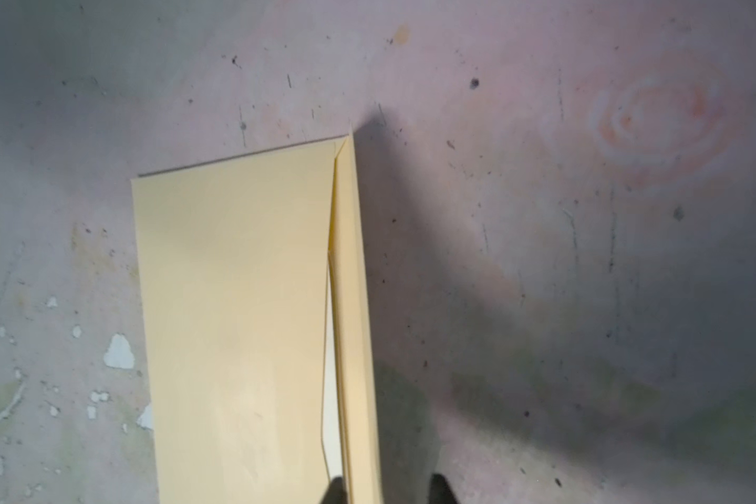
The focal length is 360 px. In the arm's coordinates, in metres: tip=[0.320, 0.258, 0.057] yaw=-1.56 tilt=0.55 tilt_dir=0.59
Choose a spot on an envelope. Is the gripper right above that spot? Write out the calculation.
Envelope: at (250, 247)
Where the gripper would land: (415, 432)
Gap right in the picture: about -0.069 m
Gap up in the picture: about 0.068 m
Picture right, in the arm's axes = (cos(yaw), sin(yaw)) = (cos(-1.56), sin(-1.56)) = (0.011, -1.000)
Picture up, in the arm's axes = (-sin(yaw), cos(yaw)) = (1.000, 0.011)
Move = gap right * picture right + gap up * picture up = -0.069 * (0.011, -1.000) + 0.068 * (1.000, 0.011) = (0.067, 0.070) m
New position = tip + move = (0.320, 0.258) + (0.067, 0.070) = (0.387, 0.328) m
Length of the move = sqrt(0.067^2 + 0.070^2) = 0.097 m
Lined up (within 0.02 m)? 0.097 >= 0.02, so no
